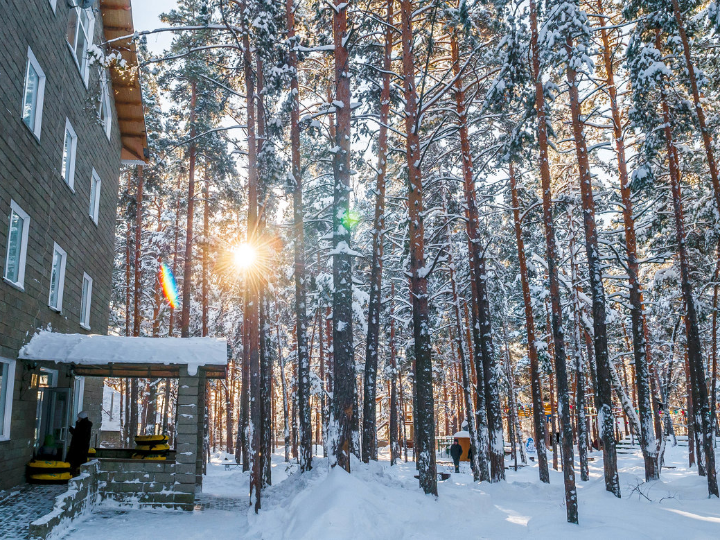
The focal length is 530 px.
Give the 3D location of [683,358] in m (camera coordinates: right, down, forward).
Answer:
(22.06, 6.04, 36.28)

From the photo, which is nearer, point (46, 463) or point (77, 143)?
point (46, 463)

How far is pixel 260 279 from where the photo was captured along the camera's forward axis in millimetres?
13981

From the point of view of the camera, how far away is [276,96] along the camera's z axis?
1550 cm

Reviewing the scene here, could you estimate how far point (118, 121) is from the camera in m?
20.1

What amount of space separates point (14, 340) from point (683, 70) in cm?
1837

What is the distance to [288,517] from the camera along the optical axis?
9.86 metres

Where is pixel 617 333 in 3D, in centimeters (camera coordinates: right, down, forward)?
(1573, 389, 3249)

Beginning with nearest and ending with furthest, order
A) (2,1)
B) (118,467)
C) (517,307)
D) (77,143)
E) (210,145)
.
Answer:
(2,1)
(118,467)
(77,143)
(210,145)
(517,307)

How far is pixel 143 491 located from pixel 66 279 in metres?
6.05

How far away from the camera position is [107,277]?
63.0 ft

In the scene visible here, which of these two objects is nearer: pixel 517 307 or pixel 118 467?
pixel 118 467

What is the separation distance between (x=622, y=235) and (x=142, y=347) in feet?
60.8

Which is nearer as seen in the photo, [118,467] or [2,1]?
[2,1]

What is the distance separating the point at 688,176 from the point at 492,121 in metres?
7.54

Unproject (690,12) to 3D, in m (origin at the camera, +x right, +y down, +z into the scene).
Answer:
(8.78, -6.85, 14.13)

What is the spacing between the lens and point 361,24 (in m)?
14.7

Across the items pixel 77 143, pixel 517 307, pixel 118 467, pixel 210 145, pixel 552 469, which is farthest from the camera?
pixel 517 307

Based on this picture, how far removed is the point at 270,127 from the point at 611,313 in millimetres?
15743

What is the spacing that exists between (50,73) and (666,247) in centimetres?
1849

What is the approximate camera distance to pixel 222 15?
13320mm

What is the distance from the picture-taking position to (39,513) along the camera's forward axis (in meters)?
9.51

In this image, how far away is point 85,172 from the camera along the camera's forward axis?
51.7 feet
